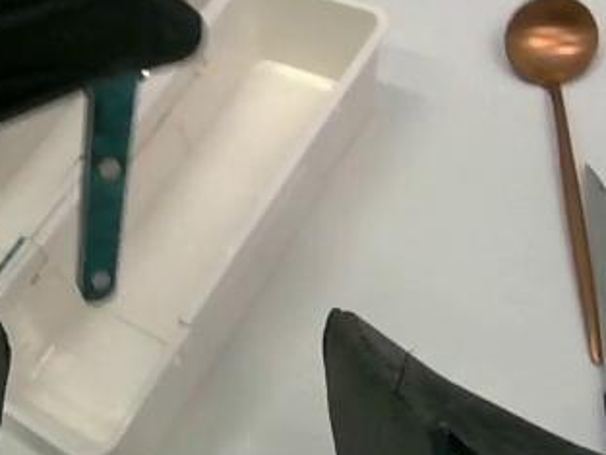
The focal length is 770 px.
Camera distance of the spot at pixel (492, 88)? 45.2 cm
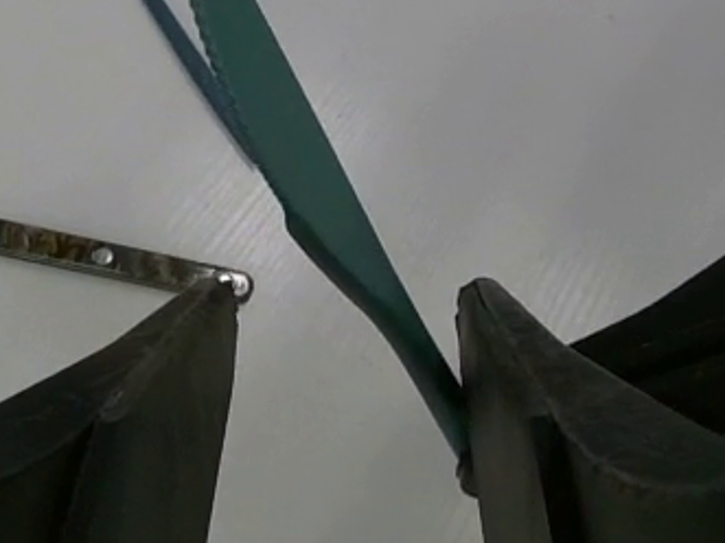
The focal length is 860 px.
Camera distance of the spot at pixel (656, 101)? 40.8 cm
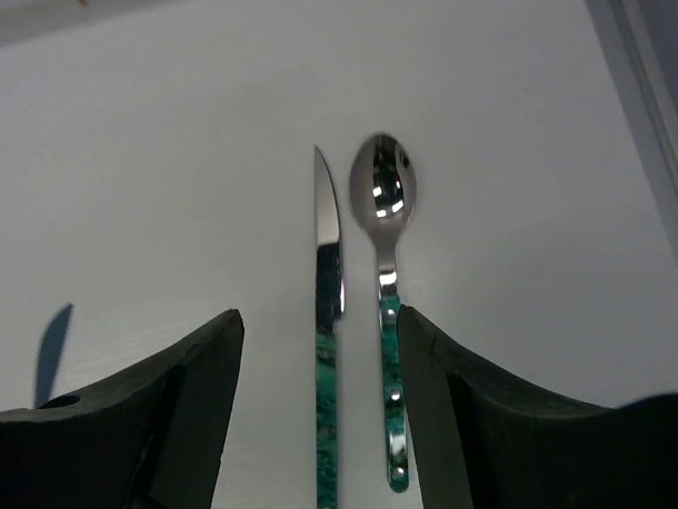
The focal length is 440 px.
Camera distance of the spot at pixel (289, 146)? 28.3 cm
